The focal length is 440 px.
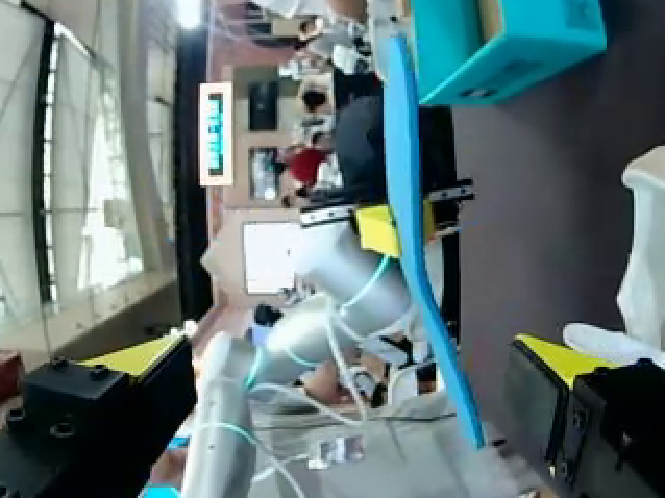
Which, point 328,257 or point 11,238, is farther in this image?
point 11,238

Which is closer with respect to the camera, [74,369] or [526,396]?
[74,369]

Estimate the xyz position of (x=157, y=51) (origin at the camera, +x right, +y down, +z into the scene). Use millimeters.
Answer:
(-3107, -3332, 6642)

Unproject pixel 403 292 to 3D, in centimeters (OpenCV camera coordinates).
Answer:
(8.5, 5.4, 52.5)

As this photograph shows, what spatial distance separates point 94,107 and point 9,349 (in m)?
4.024

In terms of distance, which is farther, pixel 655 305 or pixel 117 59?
pixel 117 59

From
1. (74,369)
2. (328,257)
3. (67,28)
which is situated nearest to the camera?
(74,369)

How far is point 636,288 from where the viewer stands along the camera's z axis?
0.292m

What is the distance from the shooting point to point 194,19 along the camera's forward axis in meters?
6.574

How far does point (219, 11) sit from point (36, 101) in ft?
11.191

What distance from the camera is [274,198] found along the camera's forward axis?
7401mm

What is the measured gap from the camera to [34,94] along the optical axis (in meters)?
5.233

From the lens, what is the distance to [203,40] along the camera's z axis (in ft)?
22.401

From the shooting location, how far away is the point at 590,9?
1.253 feet

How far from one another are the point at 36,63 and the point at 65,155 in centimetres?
154.0

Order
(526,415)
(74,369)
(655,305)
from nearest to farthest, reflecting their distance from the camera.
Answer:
1. (74,369)
2. (526,415)
3. (655,305)

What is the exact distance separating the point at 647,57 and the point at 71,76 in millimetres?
7400

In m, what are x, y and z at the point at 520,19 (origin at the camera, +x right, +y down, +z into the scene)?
(0.195, -0.232, 0.379)

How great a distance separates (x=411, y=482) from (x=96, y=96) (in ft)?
23.779

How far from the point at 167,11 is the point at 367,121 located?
783.0 centimetres

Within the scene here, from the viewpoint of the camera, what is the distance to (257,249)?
737.3cm

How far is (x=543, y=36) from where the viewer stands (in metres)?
0.384

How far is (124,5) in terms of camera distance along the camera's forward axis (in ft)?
18.383
